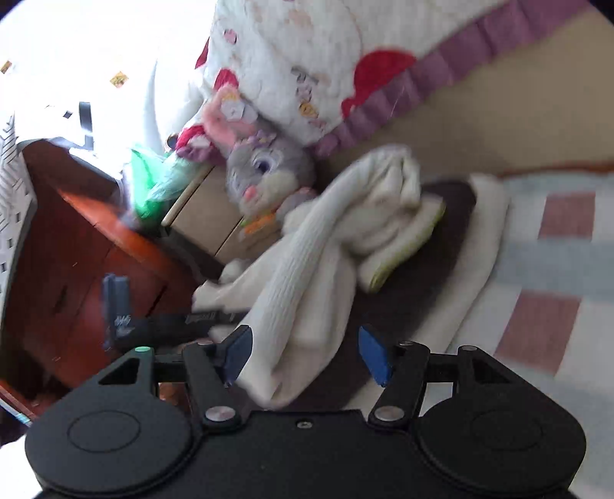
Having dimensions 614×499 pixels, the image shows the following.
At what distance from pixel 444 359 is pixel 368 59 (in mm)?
385

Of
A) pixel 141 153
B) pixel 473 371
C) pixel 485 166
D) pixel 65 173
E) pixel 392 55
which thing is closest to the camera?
pixel 473 371

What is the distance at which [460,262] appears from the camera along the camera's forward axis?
0.27 metres

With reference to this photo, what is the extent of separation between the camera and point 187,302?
52.8 cm

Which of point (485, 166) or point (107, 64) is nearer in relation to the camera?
point (485, 166)

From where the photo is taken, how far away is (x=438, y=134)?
1.180ft

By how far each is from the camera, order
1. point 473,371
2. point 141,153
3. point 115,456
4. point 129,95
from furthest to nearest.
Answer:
point 129,95
point 141,153
point 473,371
point 115,456

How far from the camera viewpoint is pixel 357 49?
0.987 feet

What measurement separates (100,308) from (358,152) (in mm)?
603

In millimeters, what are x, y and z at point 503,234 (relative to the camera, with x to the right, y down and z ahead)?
(241, -37, 282)

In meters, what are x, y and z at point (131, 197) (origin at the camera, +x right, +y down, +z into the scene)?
(-0.455, -0.178, 0.644)

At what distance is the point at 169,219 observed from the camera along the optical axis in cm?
71.0

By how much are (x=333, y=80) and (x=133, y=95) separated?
97.3 centimetres

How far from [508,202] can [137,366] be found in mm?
402

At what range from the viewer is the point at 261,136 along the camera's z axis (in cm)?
61.2

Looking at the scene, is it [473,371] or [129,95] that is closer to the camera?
[473,371]

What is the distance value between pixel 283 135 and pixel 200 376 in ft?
2.09

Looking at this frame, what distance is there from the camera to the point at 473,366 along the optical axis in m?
0.08

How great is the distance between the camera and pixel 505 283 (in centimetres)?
24.6

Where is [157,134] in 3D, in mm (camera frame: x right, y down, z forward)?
(-544, -484, 887)

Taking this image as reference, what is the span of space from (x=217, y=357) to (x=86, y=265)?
20.69 inches

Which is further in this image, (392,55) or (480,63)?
(392,55)

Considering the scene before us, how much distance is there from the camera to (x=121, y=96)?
2.824 ft
